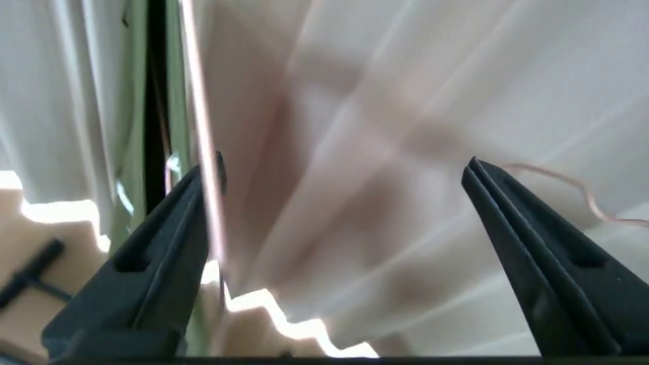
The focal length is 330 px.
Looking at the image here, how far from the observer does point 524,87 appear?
0.324 metres

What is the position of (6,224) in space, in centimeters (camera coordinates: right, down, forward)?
(-82.6, 10.2, 83.3)

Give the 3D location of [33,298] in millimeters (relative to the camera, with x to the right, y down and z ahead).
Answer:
(-712, 277, 787)

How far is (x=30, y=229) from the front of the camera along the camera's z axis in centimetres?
84.9

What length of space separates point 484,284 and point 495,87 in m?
0.415

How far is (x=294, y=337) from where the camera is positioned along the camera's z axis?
1010mm

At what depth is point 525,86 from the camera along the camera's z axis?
1.060ft

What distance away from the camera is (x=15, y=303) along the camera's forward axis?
76.7 centimetres

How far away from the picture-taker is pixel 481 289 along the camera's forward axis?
2.040 ft

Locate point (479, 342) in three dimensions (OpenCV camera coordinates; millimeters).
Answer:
(372, 381, 790)

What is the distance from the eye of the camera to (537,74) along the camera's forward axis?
1.026 ft

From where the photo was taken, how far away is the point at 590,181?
0.391m

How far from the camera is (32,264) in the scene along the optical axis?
0.817 m
